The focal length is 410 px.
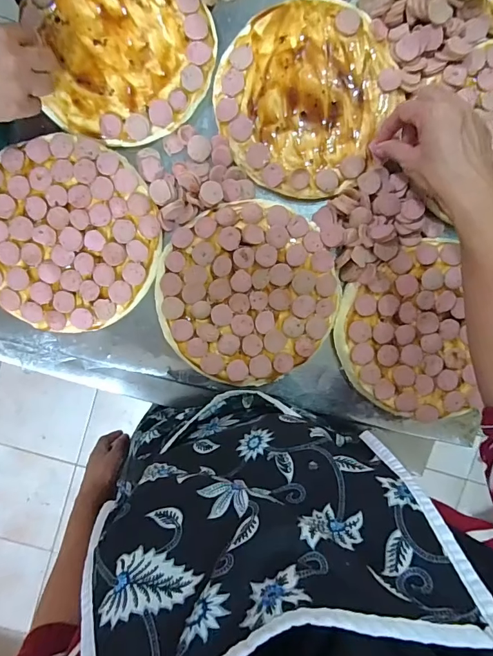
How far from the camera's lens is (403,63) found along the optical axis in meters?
0.442

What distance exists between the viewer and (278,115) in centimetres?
43.8

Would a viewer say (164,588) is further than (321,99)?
No

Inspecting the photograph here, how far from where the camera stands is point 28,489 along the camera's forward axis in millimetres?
1347

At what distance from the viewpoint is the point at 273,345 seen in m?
0.461

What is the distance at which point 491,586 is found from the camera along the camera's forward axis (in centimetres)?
19.7

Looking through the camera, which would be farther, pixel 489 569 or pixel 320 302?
pixel 320 302

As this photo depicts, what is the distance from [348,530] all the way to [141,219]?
1.131 ft

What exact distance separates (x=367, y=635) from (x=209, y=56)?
1.599ft

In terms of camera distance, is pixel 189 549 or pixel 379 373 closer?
pixel 189 549

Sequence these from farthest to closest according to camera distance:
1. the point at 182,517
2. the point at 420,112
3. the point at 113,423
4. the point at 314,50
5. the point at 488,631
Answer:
the point at 113,423, the point at 314,50, the point at 420,112, the point at 182,517, the point at 488,631

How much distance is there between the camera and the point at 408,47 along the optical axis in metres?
0.437

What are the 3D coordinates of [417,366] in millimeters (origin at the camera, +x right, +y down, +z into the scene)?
(189, 42, 470)

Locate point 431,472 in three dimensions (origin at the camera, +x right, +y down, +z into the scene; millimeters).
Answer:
(234, 183, 541)

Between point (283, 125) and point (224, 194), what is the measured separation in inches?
3.79

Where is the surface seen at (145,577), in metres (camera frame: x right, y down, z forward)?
(-0.052, 0.128, 0.214)

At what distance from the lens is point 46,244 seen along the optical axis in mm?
428

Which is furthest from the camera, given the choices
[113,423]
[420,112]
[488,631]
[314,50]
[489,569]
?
[113,423]

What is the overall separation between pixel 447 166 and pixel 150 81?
304 millimetres

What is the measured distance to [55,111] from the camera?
418mm

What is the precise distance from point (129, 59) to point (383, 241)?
328mm

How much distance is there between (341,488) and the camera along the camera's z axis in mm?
262

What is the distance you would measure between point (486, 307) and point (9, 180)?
0.477 metres
